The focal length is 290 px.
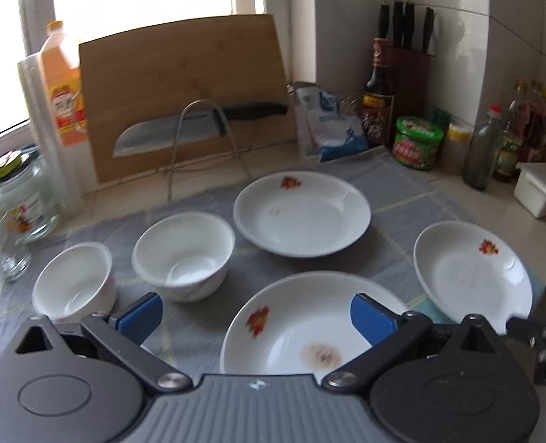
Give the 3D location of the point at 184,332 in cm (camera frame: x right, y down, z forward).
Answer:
(-9.0, 11.5, 27.7)

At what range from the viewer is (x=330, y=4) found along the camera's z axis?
0.459 m

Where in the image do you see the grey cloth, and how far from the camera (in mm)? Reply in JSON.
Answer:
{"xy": [191, 327], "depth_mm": 282}

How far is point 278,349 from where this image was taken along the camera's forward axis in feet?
0.857

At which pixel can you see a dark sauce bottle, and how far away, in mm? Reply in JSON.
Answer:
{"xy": [377, 95], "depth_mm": 508}

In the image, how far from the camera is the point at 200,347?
265mm

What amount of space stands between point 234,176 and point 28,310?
40.2 centimetres

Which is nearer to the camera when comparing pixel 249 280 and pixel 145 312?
pixel 145 312

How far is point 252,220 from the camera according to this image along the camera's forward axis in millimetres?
402

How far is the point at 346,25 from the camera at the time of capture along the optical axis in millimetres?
500

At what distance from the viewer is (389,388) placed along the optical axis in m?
0.054

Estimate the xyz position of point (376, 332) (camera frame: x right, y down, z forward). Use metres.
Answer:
(0.044, 0.047, 0.111)

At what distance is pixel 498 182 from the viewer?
502 mm

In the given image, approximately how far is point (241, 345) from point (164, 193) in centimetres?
31.8

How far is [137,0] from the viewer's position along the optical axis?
43.1cm

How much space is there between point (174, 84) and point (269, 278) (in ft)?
1.079

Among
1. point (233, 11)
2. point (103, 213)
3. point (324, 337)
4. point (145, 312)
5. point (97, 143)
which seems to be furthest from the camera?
point (233, 11)

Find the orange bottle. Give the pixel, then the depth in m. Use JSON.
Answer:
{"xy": [63, 83], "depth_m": 0.358}

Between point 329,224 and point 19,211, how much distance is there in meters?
0.493

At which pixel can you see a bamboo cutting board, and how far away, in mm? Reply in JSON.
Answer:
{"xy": [183, 95], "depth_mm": 417}

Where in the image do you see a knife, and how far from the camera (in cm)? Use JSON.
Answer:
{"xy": [199, 128], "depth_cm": 43.5}
